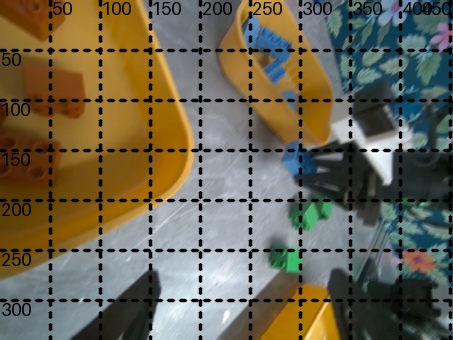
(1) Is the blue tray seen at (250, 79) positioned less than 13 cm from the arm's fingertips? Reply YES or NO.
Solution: NO
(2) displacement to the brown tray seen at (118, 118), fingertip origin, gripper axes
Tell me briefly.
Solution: Roughly 12.4 cm to the left, 4.8 cm up and 13.0 cm forward.
